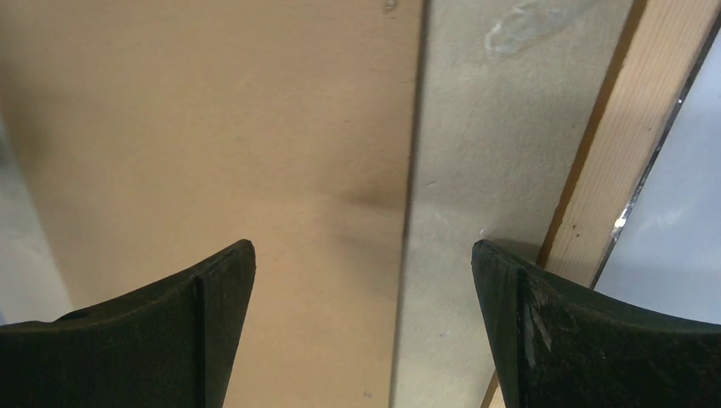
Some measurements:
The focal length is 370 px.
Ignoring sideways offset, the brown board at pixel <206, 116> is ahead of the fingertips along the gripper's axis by 0.073 m.
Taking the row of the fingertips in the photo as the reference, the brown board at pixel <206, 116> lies above it.
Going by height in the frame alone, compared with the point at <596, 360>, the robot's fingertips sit higher.
